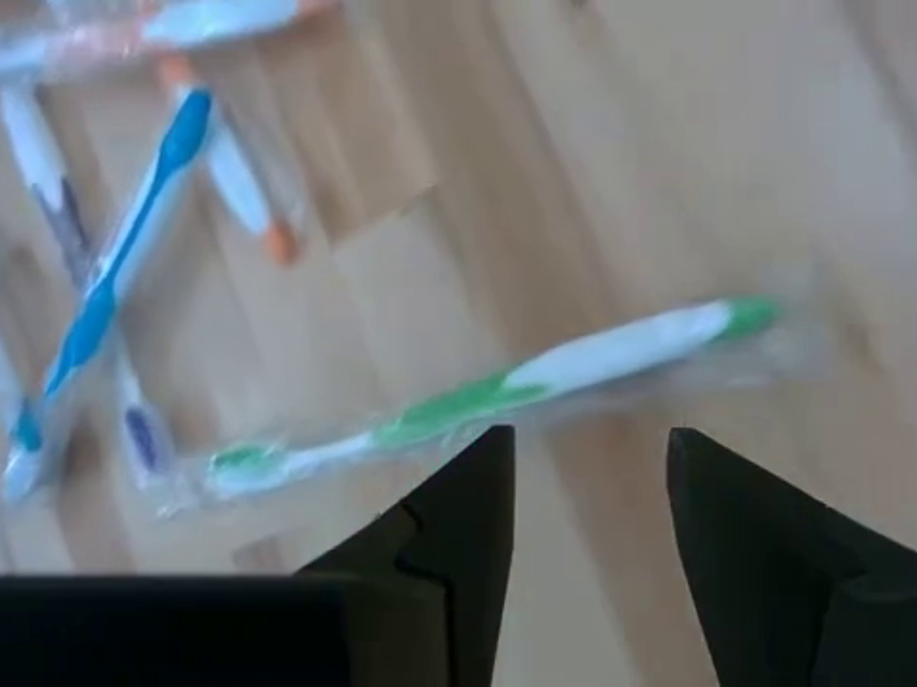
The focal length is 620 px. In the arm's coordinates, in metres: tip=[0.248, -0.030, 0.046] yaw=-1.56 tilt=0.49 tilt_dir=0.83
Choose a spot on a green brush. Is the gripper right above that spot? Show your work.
Green brush: at (493, 397)
Spot straight below the gripper: (656, 408)
Offset right in the image ≈ -0.044 m
Offset up in the image ≈ 0.002 m
Image right, in the arm's axes = (cos(yaw), sin(yaw)) = (cos(-1.56), sin(-1.56)) = (0.011, -1.000)
Image up, in the arm's axes = (-sin(yaw), cos(yaw)) = (1.000, 0.011)
Move = offset right × image right + offset up × image up = -0.044 × (0.011, -1.000) + 0.002 × (1.000, 0.011) = (0.002, 0.044) m
New position = tip + move = (0.248, -0.030) + (0.002, 0.044) = (0.250, 0.014) m
Distance to move = √(0.002² + 0.044²) = 0.044 m
Lined up (within 0.02 m)? 0.044 ≥ 0.02, so no
